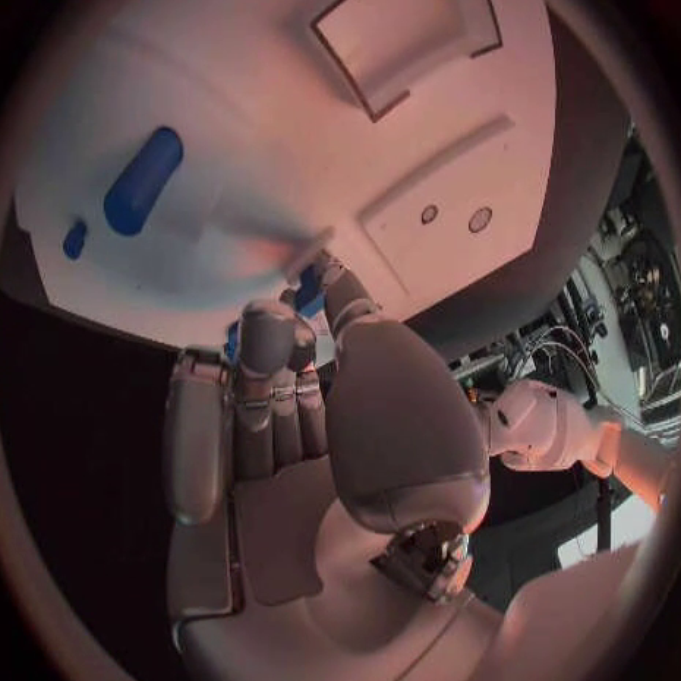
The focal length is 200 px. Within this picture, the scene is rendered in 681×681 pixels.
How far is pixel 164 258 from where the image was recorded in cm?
9.4

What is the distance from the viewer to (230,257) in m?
0.116

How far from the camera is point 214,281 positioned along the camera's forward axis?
0.129 m

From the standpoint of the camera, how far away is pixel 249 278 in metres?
0.138

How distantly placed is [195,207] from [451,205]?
0.508 feet

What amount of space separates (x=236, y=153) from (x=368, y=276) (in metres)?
0.121

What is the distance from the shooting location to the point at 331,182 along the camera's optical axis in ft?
0.309

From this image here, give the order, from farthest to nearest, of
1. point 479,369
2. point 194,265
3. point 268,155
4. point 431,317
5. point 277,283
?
point 479,369 > point 431,317 > point 277,283 > point 194,265 > point 268,155

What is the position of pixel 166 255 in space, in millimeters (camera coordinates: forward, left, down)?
(93, 113, -45)

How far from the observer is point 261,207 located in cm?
9.5

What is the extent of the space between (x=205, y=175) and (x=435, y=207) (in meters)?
0.133

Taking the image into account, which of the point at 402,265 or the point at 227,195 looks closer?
the point at 227,195

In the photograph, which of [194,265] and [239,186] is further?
[194,265]

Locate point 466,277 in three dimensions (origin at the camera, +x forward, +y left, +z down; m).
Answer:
(0.188, -0.139, -0.056)

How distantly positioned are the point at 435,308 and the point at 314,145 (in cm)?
21.3

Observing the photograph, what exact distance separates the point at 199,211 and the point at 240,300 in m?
0.080

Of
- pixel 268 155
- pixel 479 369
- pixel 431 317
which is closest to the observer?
pixel 268 155

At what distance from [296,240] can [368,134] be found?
0.224 ft

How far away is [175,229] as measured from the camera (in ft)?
0.272

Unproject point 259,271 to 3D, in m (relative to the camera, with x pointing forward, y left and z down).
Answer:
(0.135, 0.059, -0.041)

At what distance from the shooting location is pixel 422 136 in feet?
0.256

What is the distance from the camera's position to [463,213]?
113 mm

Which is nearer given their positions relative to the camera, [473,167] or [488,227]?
[473,167]
